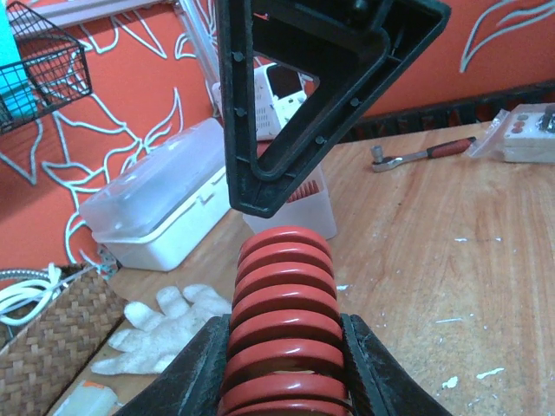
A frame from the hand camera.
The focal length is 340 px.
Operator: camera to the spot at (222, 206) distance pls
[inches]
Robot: That's 23.7 in.
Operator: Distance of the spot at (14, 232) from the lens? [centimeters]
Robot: Roughly 50.6 cm from the viewpoint.
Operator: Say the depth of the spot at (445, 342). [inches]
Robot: I'd estimate 10.5 in.
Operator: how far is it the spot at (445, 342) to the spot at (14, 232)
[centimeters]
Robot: ~59.2 cm
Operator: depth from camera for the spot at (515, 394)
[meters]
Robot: The camera is 0.220 m from the spot at (515, 394).
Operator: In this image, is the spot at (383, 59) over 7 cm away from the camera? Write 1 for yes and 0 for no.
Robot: 1
